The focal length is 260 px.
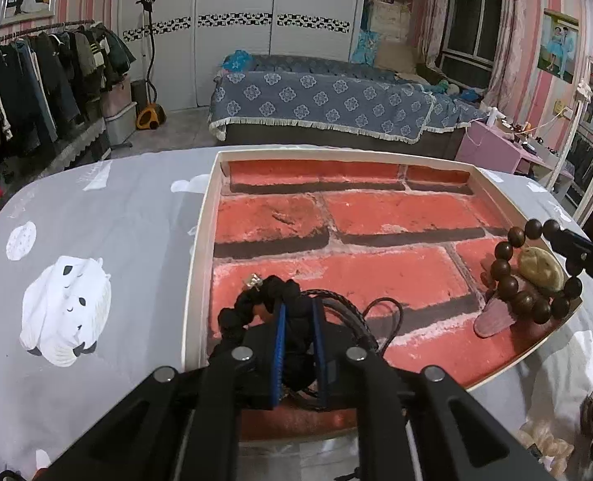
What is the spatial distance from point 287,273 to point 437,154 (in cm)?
181.1

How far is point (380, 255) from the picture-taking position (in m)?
0.193

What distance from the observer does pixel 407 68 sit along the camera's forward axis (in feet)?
8.768

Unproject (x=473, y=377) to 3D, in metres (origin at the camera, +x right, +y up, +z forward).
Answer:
(0.116, -0.090, 0.119)

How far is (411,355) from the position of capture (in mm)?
134

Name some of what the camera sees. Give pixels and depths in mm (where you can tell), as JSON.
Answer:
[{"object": "pinkish tassel", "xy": [496, 319], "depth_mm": 141}, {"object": "table", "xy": [100, 231], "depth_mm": 183}, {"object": "pale oval stone", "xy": [542, 271]}, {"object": "shallow white-rimmed tray", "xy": [202, 256], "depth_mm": 153}, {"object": "bed", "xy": [328, 103], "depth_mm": 1204}, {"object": "black braided bracelet", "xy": [253, 302]}]

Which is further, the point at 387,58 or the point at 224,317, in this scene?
the point at 387,58

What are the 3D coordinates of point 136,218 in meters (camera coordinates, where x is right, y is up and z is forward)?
(-0.145, 0.020, 0.200)

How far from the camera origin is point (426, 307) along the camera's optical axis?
0.159 metres

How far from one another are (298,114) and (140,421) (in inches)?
53.98

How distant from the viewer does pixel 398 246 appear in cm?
20.2

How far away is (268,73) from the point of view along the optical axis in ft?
3.483

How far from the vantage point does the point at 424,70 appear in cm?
243.2

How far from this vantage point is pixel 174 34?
200.5cm

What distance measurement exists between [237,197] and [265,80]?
3.678 feet

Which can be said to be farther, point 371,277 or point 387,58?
point 387,58

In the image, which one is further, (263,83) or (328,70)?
(328,70)

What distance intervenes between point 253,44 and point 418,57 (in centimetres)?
217.0
